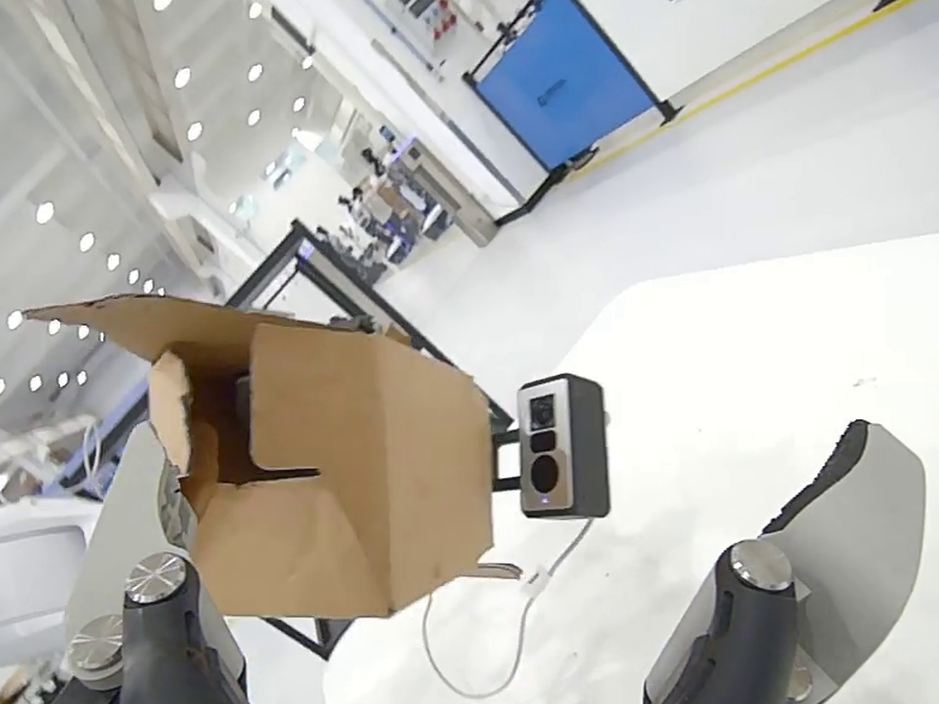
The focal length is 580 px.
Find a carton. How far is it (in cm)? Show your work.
Position in the image: (326, 469)
Endpoints: (253, 615), (264, 314)
Span in pixels = sqrt((264 - 253)**2 + (615 - 314)**2) = 301 px
Physical span ~ 8.7 cm
Distance from the camera = focal length * physical span / span in pixels = 580 * 8.7 / 301 = 16.8 cm
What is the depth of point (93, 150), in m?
4.799
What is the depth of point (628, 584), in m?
0.396
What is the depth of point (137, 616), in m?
0.077
